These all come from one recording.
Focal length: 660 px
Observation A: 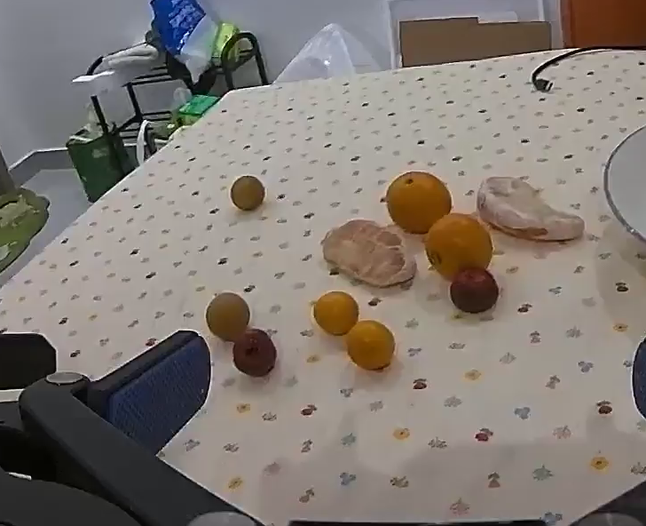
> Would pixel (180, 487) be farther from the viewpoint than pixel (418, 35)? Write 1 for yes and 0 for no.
0
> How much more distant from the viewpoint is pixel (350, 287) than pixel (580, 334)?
89 mm
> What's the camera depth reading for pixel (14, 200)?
2660 mm
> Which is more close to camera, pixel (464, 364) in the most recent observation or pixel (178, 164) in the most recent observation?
Pixel (464, 364) in the most recent observation
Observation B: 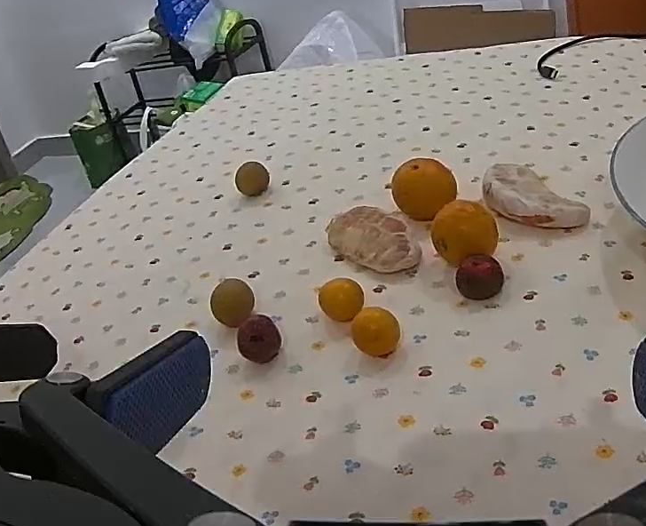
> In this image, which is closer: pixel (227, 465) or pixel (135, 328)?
Pixel (227, 465)
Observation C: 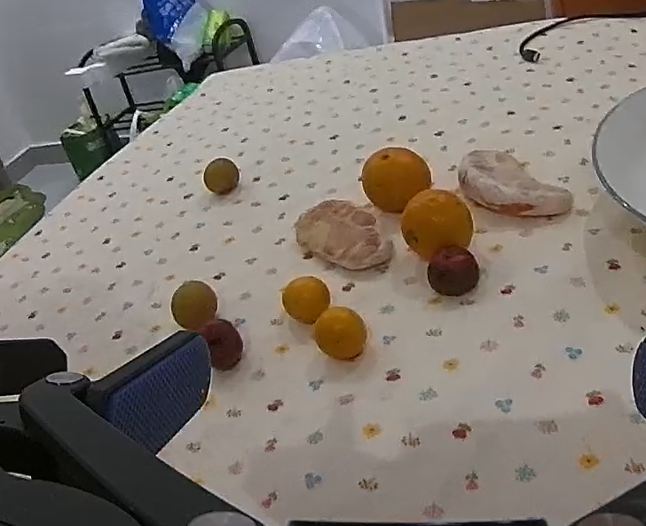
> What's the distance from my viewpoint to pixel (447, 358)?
294 mm
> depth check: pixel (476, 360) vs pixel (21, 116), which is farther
Pixel (21, 116)
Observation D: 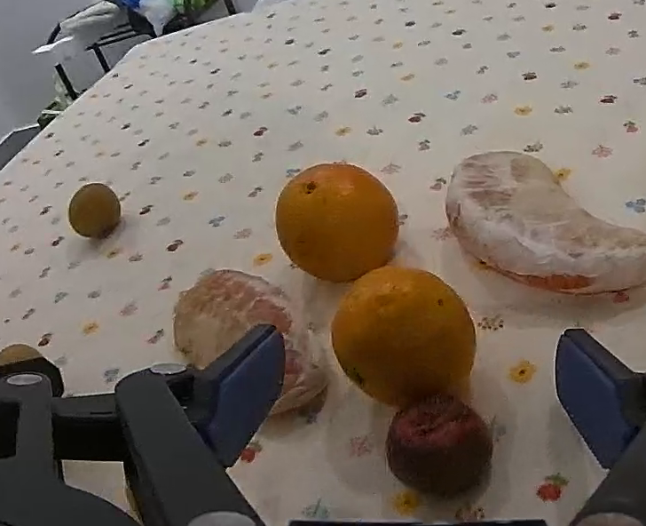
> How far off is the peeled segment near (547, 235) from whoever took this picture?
187 mm
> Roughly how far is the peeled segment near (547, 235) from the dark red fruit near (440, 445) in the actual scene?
73 mm
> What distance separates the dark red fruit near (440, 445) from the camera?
150 mm
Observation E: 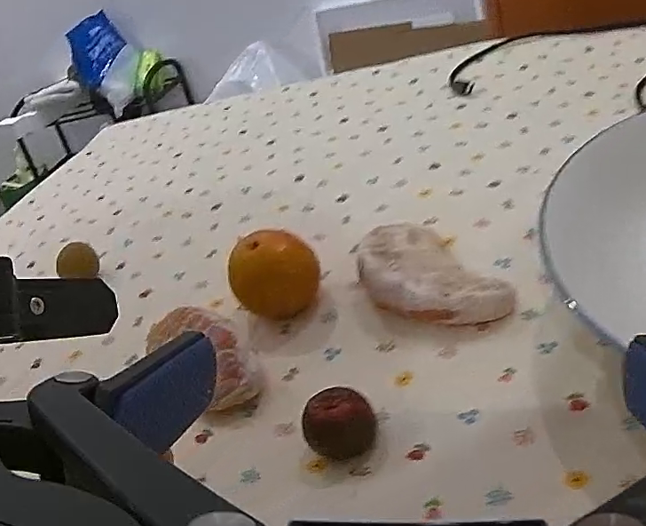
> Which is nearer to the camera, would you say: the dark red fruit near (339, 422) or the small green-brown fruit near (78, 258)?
The dark red fruit
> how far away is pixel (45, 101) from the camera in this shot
1935 mm
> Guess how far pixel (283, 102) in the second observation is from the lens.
673 mm
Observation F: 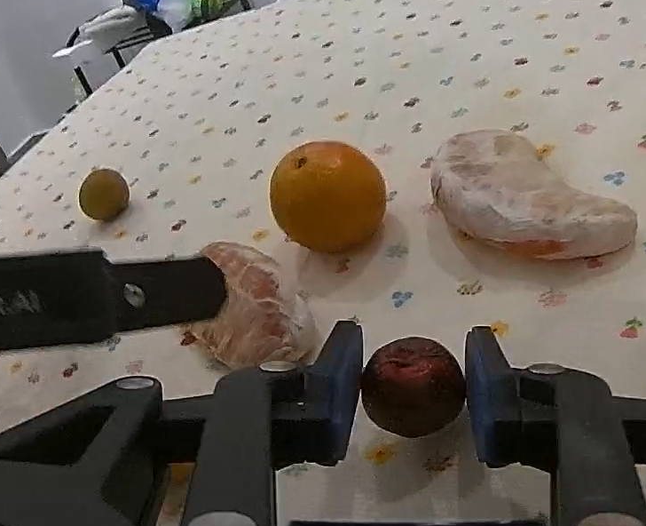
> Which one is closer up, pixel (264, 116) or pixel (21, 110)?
Pixel (264, 116)
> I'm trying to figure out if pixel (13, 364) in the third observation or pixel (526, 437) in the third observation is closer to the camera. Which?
Pixel (13, 364) in the third observation
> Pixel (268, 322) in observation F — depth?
204 mm
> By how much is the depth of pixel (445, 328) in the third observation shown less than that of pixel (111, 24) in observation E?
1633 mm
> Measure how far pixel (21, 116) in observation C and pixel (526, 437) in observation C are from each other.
2934 mm
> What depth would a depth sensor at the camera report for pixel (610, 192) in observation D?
212 mm
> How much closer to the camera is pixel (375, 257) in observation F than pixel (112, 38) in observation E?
1653 mm
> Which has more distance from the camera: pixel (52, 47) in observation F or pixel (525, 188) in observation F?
Pixel (52, 47) in observation F
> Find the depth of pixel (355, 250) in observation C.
367 mm
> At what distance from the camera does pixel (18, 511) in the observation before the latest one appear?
61 mm
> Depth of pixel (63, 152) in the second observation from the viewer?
2814 mm
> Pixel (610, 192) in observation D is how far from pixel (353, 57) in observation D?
208 mm
